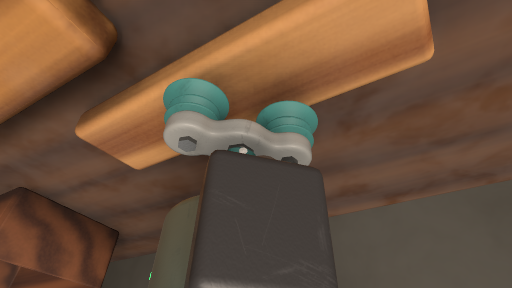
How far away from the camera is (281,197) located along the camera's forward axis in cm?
7.2

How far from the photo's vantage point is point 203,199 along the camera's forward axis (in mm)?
68

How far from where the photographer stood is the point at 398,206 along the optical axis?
1.724 m

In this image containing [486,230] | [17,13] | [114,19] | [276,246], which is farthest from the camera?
[486,230]

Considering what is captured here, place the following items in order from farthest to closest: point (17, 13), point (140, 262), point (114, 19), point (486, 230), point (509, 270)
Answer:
point (140, 262), point (486, 230), point (509, 270), point (114, 19), point (17, 13)

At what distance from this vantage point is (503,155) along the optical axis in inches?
9.61

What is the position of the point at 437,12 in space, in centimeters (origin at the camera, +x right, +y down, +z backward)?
(9.5, -6.9, -15.5)

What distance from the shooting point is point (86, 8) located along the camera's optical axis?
147 millimetres

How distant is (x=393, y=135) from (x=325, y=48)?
0.394 ft

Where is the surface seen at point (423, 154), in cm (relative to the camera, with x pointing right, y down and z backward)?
(13.9, 0.9, -24.6)

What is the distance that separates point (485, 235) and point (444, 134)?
1.617 meters

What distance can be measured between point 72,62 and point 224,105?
8.1cm

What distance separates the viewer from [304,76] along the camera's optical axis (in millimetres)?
157

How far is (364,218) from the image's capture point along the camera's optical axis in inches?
70.19

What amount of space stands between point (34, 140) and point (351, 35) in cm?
25.9

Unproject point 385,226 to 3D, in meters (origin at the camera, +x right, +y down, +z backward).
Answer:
(0.741, 0.472, -1.696)

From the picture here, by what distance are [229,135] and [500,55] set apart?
168 mm

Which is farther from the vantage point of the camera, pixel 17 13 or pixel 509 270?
pixel 509 270

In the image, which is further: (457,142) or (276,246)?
(457,142)

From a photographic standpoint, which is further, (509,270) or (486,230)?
(486,230)

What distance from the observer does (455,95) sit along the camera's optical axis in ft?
0.647

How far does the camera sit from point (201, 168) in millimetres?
272

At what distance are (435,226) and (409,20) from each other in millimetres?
1758
